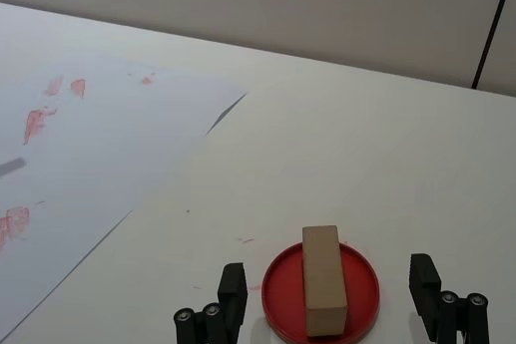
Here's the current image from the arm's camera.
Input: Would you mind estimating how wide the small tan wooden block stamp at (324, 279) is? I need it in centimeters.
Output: 1.9 cm.
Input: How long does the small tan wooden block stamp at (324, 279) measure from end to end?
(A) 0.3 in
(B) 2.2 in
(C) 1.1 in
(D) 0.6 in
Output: B
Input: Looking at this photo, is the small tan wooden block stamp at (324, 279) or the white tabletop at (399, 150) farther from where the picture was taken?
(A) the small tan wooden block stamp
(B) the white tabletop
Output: B
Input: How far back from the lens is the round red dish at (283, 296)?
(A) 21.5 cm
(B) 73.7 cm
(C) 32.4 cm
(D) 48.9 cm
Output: A
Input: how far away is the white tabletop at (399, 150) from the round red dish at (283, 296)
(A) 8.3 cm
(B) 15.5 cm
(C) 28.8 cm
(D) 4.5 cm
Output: B
